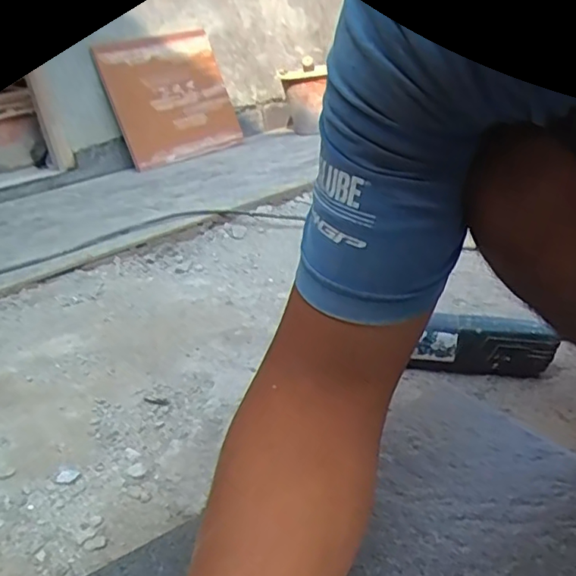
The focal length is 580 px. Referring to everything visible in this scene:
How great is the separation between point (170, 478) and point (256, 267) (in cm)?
50.1

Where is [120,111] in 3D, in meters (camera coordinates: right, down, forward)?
(-0.491, -0.516, 1.689)

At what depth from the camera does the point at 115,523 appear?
50.9cm

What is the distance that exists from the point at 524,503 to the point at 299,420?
195 millimetres

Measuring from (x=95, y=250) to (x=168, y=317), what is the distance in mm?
276

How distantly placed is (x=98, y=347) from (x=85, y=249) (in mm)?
320

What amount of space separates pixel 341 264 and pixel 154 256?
75.5 centimetres

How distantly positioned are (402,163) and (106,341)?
597 millimetres

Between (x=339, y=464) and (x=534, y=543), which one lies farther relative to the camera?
(x=534, y=543)

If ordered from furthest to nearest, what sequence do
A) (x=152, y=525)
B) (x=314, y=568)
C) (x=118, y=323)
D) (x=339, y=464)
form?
(x=118, y=323), (x=152, y=525), (x=339, y=464), (x=314, y=568)

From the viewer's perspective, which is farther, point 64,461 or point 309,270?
point 64,461

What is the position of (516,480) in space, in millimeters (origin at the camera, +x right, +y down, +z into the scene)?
(167, 140, 421)

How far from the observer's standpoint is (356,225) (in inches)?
12.33

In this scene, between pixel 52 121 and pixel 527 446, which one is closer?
pixel 527 446

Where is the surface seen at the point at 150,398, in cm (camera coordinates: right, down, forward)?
(-15.8, 12.7, 66.4)

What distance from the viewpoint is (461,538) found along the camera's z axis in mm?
378

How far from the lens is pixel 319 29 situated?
7.517 ft

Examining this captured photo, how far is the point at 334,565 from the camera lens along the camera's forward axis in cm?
29.9

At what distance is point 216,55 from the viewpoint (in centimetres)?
201.3

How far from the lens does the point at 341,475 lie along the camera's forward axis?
31.6 cm

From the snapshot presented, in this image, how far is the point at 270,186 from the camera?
125.4cm

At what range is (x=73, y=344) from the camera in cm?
78.5

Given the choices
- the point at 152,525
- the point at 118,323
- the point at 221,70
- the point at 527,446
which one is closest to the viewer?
the point at 527,446
